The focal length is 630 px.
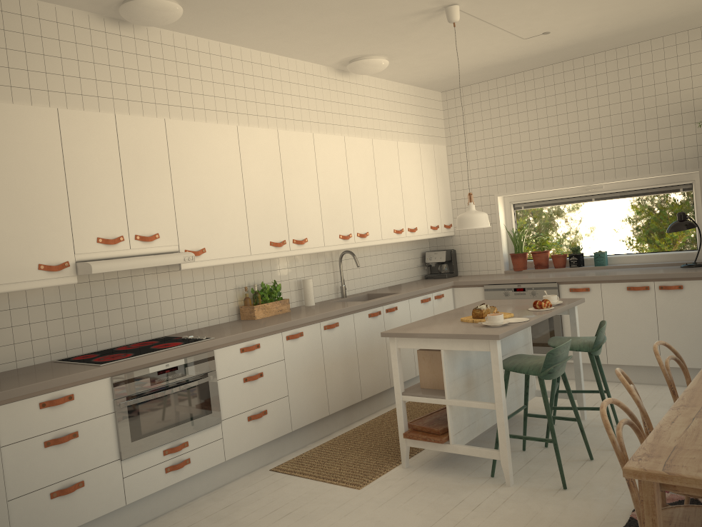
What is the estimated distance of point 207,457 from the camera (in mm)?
3820

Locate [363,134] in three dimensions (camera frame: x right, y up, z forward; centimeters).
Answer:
(11, 114, 561)

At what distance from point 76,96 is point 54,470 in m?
1.99

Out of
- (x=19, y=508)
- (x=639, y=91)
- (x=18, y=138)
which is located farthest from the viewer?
(x=639, y=91)

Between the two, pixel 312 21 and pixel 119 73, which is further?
pixel 312 21

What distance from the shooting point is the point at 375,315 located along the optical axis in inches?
204

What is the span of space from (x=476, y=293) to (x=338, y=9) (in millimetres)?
3106

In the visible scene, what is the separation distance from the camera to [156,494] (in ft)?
11.8

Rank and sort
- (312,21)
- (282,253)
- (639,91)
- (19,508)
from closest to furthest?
(19,508) → (312,21) → (282,253) → (639,91)

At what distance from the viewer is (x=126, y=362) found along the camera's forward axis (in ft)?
11.1

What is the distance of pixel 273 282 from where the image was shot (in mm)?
4969

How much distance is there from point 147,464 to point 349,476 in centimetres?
120

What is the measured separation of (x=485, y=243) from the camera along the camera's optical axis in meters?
6.58

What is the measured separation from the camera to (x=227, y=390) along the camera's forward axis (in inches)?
156

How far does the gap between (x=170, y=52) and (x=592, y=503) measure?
360cm

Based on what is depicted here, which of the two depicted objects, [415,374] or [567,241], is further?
[567,241]

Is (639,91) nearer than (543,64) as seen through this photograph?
Yes

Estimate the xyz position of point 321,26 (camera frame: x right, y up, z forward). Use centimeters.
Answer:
(-20, 160, 425)

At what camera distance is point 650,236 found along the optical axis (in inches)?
227

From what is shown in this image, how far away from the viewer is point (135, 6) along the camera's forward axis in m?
3.45

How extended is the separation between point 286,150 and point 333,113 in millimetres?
718

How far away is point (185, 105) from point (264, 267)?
1.46 metres

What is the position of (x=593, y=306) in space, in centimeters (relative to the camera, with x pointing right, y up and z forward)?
(207, -37, 541)
